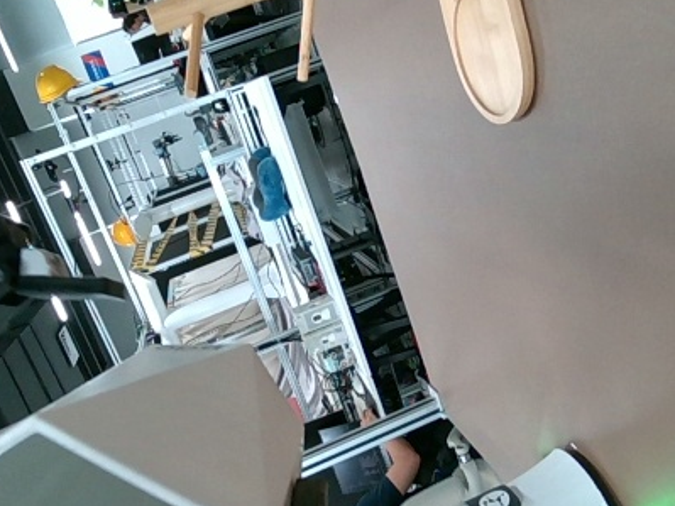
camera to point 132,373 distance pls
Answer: Close to 18.2 cm.
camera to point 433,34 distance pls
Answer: Close to 75.9 cm.
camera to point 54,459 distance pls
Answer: Close to 14.9 cm.
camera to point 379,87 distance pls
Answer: Close to 102.3 cm.
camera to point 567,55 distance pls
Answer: Close to 52.6 cm.
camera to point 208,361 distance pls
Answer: Close to 18.8 cm.
